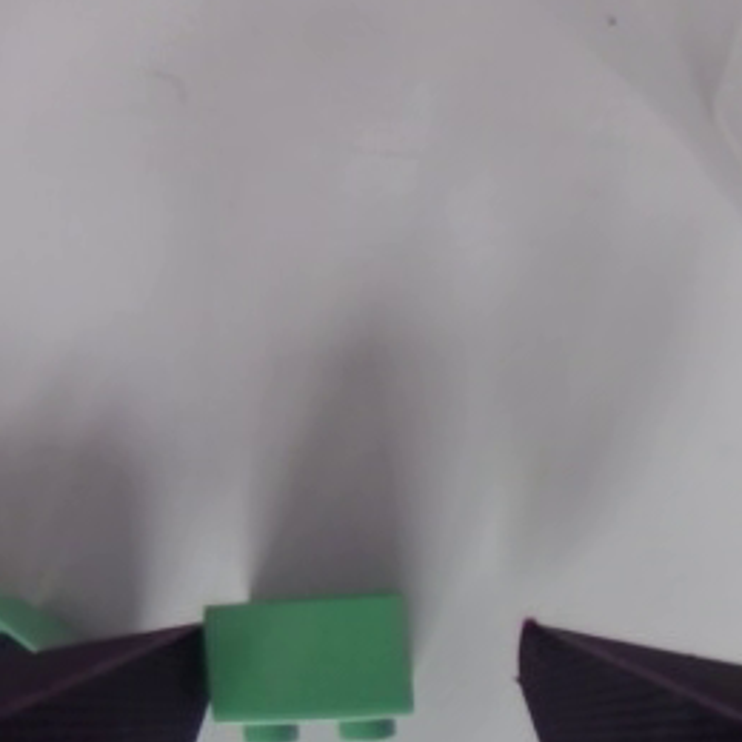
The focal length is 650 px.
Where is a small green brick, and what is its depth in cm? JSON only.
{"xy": [303, 657], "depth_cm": 9.5}
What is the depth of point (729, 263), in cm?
13.8
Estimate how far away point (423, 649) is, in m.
0.125
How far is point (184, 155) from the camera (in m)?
0.148
